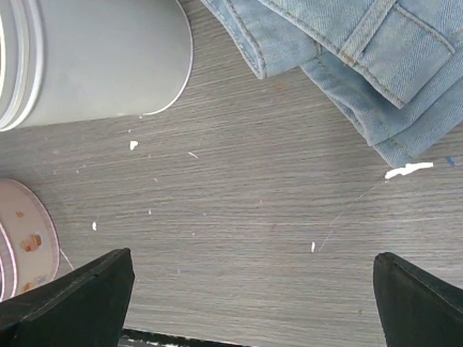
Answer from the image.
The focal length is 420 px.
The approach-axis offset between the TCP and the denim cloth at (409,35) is 13.6 cm.
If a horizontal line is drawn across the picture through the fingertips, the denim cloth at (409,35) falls above it.
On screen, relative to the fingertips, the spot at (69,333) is lower.
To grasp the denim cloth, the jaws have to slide right.
